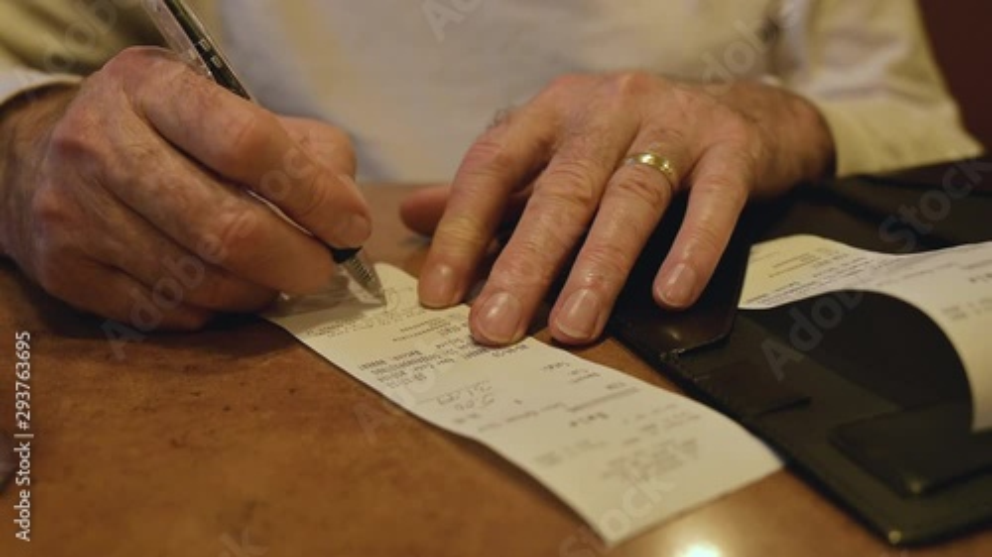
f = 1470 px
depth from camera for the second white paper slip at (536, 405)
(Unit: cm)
roughly 42.0 centimeters
